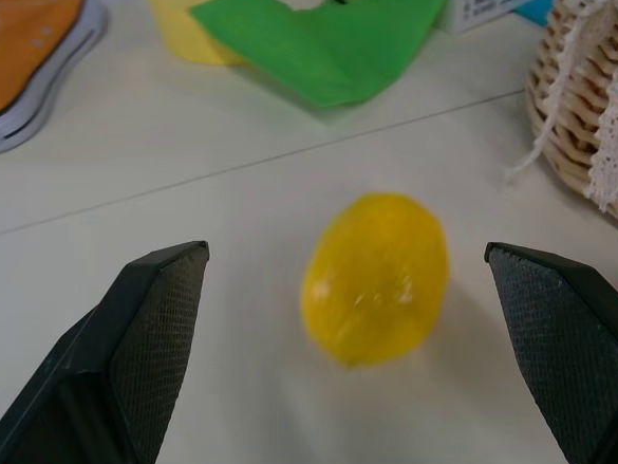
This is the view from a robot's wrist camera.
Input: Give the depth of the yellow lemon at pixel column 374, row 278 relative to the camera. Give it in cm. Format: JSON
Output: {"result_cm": 14.9}
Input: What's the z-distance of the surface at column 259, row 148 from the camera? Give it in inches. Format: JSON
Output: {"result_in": 10.5}
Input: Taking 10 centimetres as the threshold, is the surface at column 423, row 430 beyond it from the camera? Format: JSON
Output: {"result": true}
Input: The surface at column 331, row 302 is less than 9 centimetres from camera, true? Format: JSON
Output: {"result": false}
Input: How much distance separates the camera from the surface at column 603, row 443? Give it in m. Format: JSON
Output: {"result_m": 0.063}
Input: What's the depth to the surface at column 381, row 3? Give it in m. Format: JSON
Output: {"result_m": 0.353}
